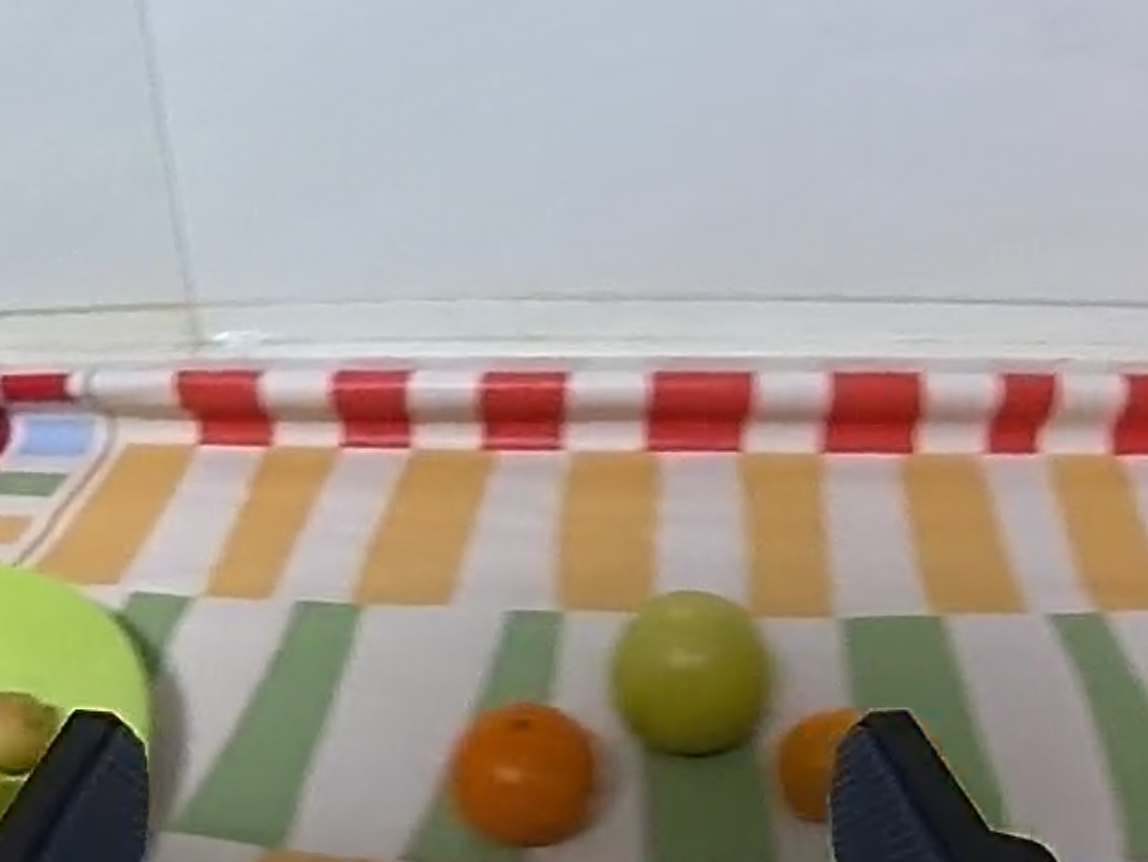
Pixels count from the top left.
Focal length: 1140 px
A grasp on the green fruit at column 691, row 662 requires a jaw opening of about 4.7 centimeters.
